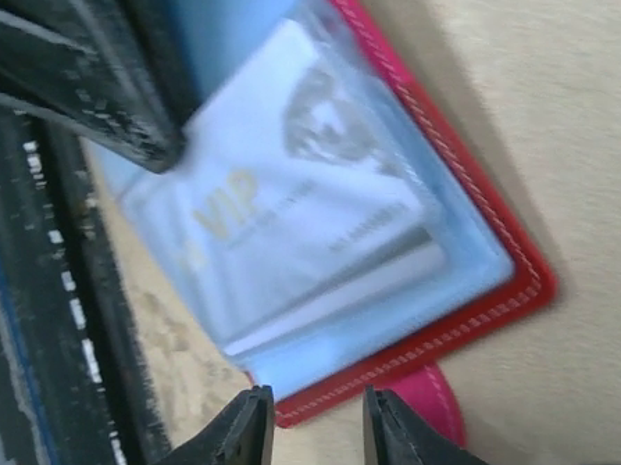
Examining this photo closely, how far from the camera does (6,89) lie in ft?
0.502

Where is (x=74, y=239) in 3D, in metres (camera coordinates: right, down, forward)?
(-0.103, 0.003, 0.265)

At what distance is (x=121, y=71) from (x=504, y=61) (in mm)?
88

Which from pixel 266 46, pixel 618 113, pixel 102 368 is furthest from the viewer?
pixel 102 368

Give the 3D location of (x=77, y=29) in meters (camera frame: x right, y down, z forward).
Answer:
(-0.053, -0.046, 0.141)

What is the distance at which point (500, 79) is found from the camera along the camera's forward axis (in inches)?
5.35

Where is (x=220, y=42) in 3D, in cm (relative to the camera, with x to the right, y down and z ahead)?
(-2.4, -4.9, 16.1)

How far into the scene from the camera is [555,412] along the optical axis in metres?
0.138

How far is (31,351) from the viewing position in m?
0.293

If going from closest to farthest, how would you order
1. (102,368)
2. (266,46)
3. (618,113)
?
(618,113), (266,46), (102,368)

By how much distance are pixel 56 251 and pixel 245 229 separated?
5.55 inches

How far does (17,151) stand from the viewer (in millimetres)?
275

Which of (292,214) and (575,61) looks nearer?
(575,61)

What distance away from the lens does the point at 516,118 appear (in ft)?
0.442

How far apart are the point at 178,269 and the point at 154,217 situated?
0.017 meters

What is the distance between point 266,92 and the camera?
147 mm

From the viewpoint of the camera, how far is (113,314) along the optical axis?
25.9 cm

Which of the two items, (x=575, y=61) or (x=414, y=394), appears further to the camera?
(x=414, y=394)

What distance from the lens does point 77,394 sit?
0.275 meters

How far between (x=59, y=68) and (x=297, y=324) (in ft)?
0.290

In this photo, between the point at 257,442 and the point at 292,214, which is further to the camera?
the point at 292,214

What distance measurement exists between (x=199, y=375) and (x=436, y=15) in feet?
0.487

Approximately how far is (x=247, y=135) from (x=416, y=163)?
0.044 metres
